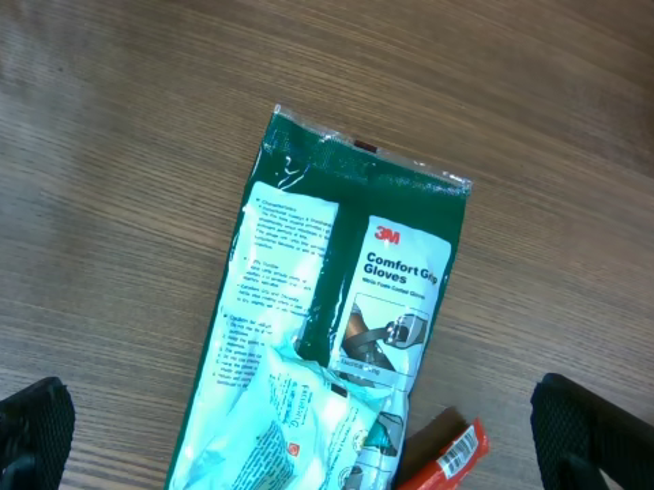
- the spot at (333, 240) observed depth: 25.6 centimeters
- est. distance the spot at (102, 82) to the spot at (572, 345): 34.0 centimeters
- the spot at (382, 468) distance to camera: 25.4 centimeters
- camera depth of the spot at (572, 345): 30.5 centimeters
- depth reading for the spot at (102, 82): 24.4 centimeters
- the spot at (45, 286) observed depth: 22.9 centimeters
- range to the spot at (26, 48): 23.5 centimeters
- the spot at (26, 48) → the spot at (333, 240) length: 20.2 centimeters
